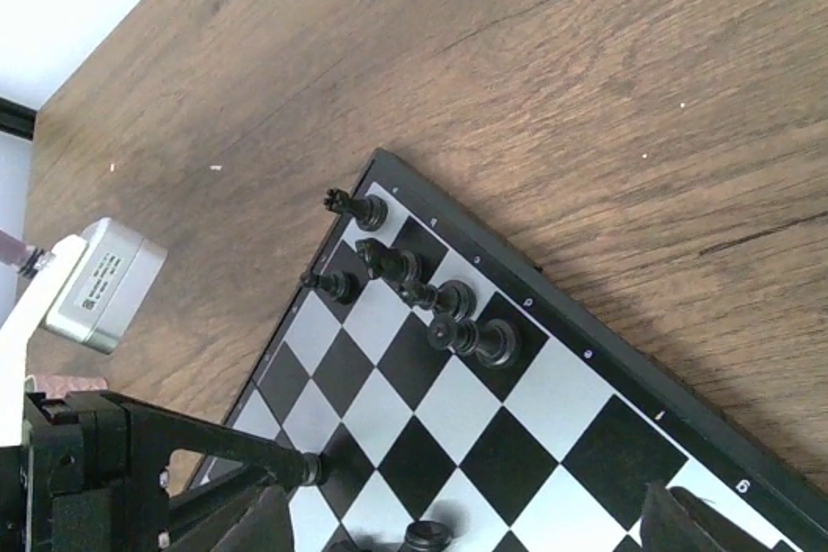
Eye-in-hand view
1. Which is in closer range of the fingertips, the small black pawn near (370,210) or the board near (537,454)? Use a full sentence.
Considering the small black pawn near (370,210) and the board near (537,454), the one nearest the gripper tips turns out to be the board.
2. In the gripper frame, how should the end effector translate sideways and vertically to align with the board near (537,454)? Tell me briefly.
The gripper should go 1.0 inches right and 2.7 inches down.
